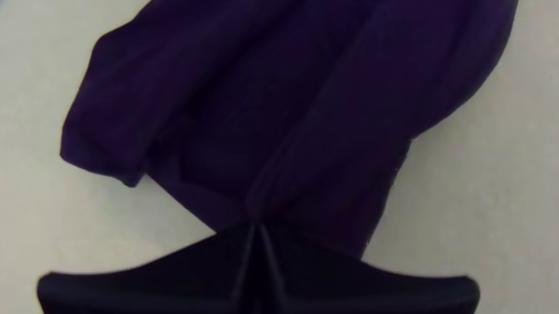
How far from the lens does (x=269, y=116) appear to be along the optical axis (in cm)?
20.1

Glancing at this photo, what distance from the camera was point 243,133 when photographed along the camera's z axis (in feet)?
0.65

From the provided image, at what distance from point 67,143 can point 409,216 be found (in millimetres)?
229

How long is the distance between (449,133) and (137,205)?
0.23 m

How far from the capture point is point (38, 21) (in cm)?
23.8

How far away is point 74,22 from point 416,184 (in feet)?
1.05

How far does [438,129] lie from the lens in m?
0.21

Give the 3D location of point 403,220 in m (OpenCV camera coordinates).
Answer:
(0.085, 0.043, 0.204)

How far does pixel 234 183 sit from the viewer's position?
198mm

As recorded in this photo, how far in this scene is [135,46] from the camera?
0.626ft

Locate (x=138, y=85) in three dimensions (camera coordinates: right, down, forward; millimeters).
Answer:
(-88, -45, 183)

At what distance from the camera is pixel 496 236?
0.20m

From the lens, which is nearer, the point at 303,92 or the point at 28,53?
the point at 303,92

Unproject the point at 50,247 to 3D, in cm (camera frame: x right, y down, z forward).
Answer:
(-18.6, 7.7, 20.8)

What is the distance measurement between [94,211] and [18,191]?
0.09 metres

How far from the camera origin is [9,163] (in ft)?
0.72

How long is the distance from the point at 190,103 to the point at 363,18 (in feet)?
0.46

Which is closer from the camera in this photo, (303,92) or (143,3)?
(303,92)

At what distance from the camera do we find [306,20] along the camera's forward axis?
0.21 m
